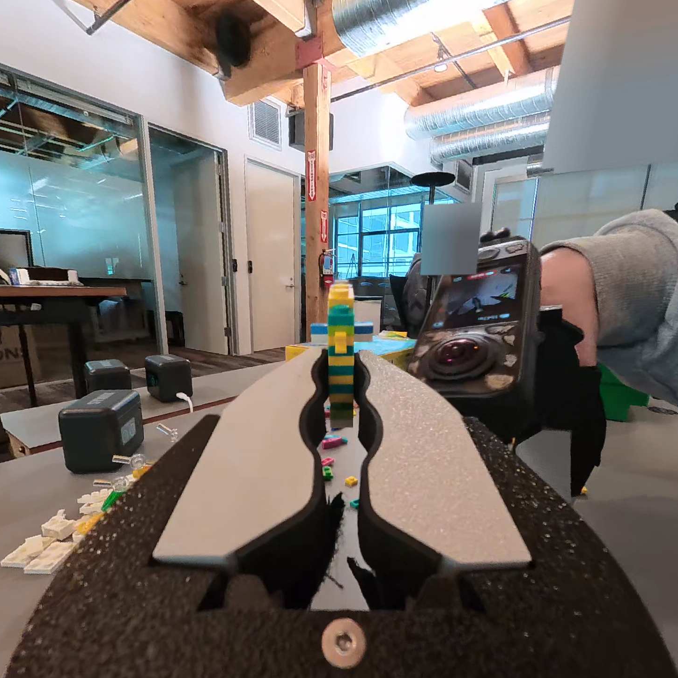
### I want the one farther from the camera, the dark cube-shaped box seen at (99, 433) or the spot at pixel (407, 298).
The spot at pixel (407, 298)

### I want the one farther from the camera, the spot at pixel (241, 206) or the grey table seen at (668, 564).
The spot at pixel (241, 206)

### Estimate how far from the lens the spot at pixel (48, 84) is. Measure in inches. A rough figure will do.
128 in

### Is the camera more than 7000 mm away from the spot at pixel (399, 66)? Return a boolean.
False

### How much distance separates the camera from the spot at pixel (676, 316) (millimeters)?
214 mm

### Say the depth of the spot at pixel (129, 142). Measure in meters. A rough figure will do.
3.83 m

